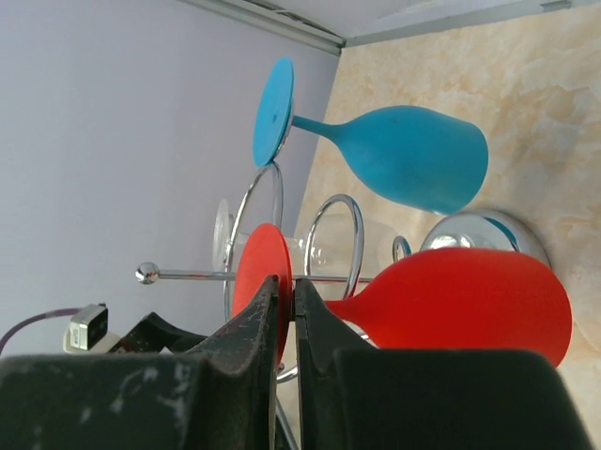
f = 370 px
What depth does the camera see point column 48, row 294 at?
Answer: 71.8 centimeters
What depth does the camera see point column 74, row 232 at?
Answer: 69.5 centimeters
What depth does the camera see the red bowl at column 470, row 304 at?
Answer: 15.5 centimeters
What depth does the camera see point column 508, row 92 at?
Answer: 35.3 centimeters
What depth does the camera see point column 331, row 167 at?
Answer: 67.0 centimeters
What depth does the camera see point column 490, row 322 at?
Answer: 15.4 centimeters
